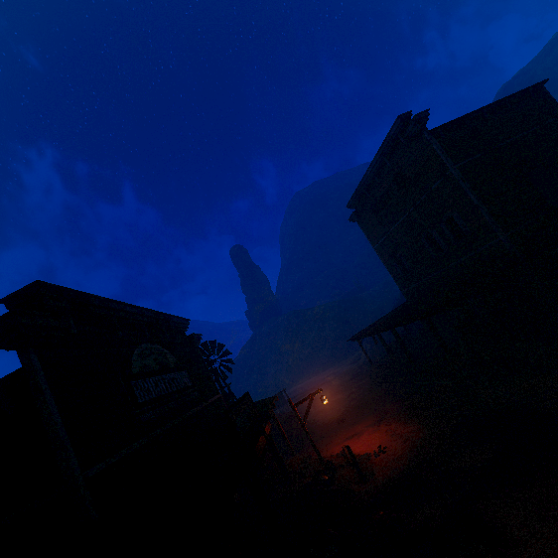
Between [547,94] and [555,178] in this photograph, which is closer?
[555,178]

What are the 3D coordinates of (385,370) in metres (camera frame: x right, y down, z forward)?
(7.99, 6.89, 23.34)

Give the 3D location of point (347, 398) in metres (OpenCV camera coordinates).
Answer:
(5.30, 9.30, 24.18)

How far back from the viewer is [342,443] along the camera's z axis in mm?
15617

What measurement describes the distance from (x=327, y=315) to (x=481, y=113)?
153 ft

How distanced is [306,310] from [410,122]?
54.4 m

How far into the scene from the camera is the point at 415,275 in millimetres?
21563

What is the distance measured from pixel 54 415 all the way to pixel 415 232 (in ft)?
64.0

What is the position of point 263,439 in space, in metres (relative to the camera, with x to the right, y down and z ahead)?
(-0.48, 5.17, 10.04)

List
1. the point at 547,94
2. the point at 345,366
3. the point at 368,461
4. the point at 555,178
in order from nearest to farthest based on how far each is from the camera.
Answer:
the point at 368,461 → the point at 555,178 → the point at 547,94 → the point at 345,366

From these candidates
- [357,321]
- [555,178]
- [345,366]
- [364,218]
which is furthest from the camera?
[357,321]

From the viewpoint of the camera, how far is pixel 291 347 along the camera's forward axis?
6261cm

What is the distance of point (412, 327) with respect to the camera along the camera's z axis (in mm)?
30806

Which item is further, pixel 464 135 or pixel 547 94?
pixel 547 94

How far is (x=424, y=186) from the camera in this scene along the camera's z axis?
17386 mm

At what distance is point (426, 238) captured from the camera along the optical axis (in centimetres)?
1905

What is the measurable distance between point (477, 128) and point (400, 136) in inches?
143

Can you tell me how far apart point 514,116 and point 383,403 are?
1693cm

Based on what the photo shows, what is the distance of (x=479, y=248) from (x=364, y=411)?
11014mm

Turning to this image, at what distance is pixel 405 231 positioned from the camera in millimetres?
20488

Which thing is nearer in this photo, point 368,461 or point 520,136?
point 368,461

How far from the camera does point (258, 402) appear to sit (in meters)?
14.2

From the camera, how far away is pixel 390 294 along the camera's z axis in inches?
2507
